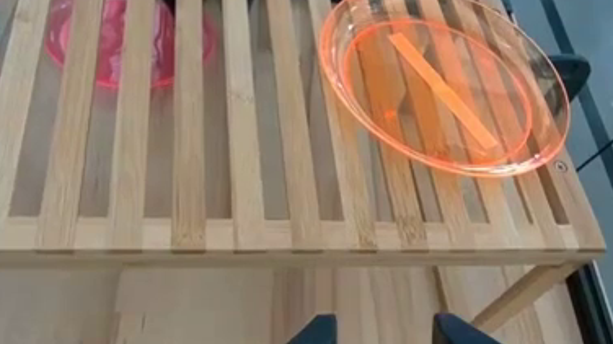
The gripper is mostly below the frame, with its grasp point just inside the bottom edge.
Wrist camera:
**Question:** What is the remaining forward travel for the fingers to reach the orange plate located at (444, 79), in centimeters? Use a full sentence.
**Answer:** Counting only the direction the gripper points, the orange plate located at (444, 79) is ahead of the jaw tips by 24.2 cm.

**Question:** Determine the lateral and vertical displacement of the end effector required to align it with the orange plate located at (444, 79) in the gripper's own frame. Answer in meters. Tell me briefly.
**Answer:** The gripper should go 0.054 m right and 0.036 m up.

